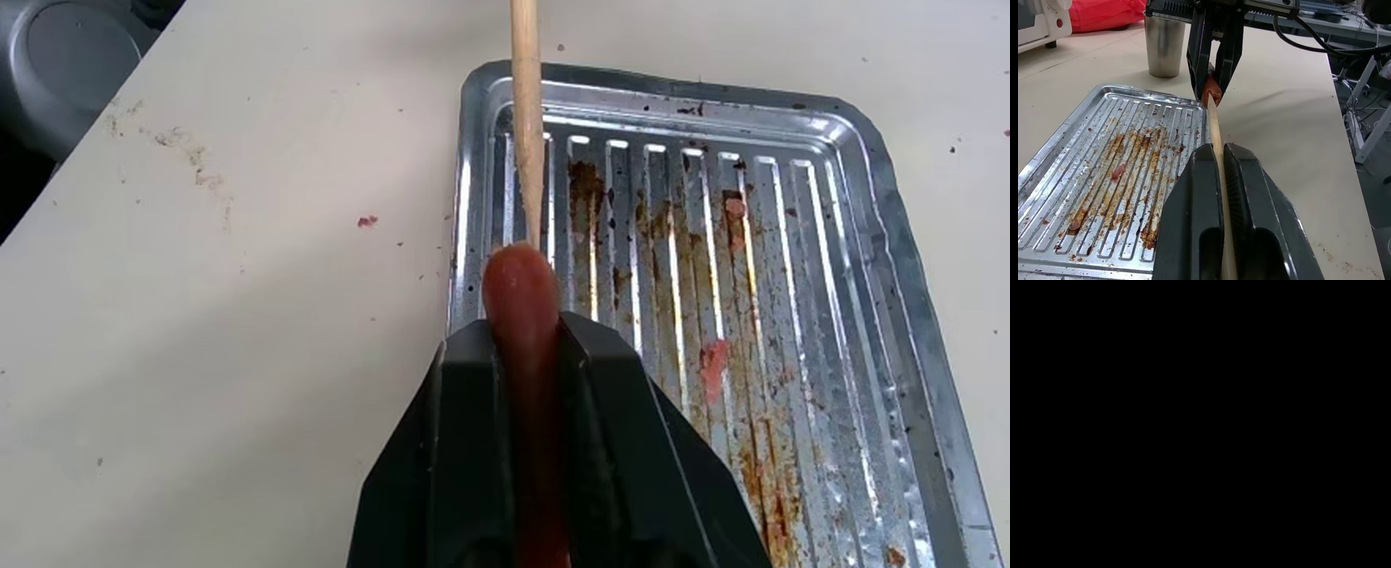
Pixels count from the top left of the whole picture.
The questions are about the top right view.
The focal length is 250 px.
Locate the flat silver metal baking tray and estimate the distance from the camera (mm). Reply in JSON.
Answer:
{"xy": [1093, 173], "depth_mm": 195}

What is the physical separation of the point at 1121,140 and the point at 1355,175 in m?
0.221

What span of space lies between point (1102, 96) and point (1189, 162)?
0.245 meters

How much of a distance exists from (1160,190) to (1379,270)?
154mm

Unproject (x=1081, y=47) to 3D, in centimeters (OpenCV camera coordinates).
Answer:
(-21.9, -16.6, 44.2)

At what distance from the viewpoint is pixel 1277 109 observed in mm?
328

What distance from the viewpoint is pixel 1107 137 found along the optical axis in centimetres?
23.2

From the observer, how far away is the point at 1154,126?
255 millimetres

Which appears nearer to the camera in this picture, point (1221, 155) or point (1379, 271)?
point (1221, 155)

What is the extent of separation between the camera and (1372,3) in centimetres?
26.7

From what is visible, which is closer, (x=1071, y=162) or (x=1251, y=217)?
(x=1251, y=217)

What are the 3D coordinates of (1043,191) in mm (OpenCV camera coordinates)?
(-113, 36, 174)

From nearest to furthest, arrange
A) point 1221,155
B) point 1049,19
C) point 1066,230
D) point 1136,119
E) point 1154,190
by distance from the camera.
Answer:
point 1221,155
point 1066,230
point 1154,190
point 1136,119
point 1049,19

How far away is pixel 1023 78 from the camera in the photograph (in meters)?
0.325

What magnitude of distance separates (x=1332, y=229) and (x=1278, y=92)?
0.234 m

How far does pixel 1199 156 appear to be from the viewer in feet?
0.267

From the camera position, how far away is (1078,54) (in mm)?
418

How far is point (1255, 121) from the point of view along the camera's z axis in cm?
29.5
